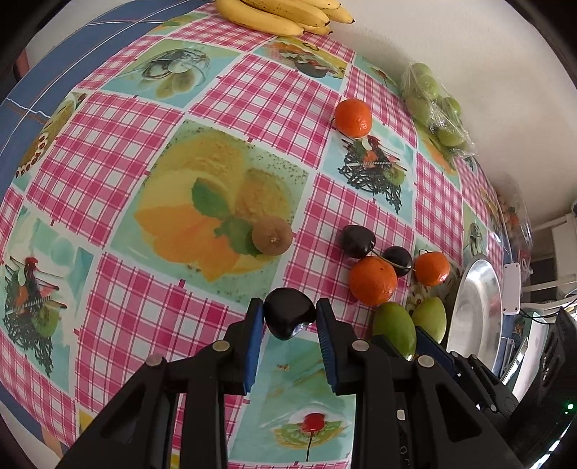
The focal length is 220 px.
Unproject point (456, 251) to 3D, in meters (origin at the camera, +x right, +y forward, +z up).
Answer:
(0.232, 0.239, -0.005)

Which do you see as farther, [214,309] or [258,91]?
[258,91]

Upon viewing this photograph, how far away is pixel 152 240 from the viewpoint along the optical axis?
12.4 centimetres

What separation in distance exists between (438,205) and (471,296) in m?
0.149

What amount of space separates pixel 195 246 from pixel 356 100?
7.54 inches

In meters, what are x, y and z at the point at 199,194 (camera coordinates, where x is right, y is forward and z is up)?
(-0.060, 0.141, 0.037)

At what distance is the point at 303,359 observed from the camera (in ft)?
0.470

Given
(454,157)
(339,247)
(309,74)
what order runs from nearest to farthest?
(339,247)
(309,74)
(454,157)

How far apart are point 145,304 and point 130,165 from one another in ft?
0.329

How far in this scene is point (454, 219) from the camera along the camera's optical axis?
25.0cm

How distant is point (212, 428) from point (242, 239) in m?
0.118

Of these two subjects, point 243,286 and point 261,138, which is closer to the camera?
point 243,286

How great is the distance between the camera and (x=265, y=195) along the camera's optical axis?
15.7cm

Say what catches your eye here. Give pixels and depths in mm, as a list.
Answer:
- dark plum (289, 318): 113 mm
- kiwi (271, 236): 130 mm

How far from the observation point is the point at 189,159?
0.142 metres

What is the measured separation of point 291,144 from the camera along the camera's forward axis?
174 millimetres

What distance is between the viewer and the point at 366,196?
0.191 m

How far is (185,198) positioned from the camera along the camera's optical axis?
5.39 inches
